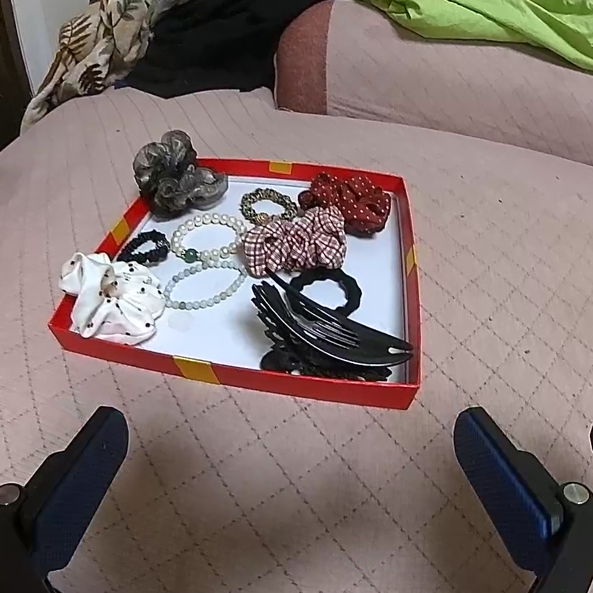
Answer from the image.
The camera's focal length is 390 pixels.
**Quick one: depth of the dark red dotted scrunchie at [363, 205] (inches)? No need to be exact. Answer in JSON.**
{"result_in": 13}

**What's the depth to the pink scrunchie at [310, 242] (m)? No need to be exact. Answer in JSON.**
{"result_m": 0.29}

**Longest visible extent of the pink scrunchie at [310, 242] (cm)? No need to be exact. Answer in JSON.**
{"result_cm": 8}

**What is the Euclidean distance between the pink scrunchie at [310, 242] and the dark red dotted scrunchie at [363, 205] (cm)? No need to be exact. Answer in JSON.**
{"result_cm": 7}

